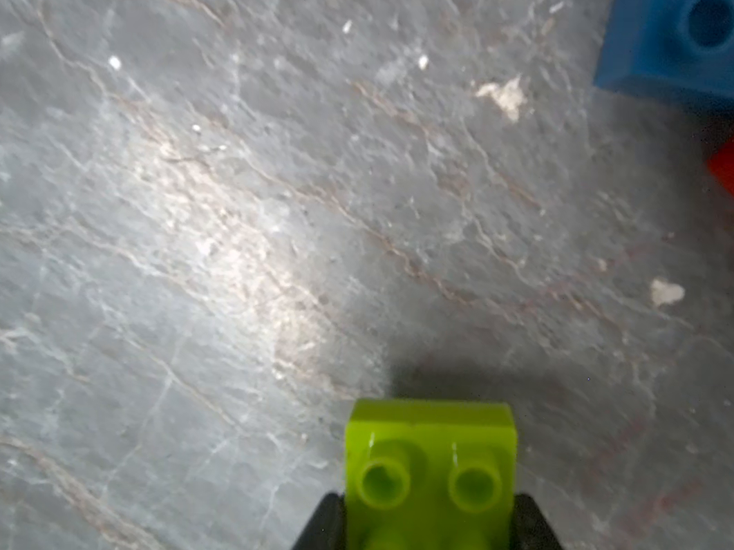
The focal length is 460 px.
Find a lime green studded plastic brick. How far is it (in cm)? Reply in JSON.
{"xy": [428, 450], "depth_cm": 8.3}
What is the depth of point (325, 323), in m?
0.098
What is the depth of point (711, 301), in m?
0.097
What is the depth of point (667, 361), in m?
0.099
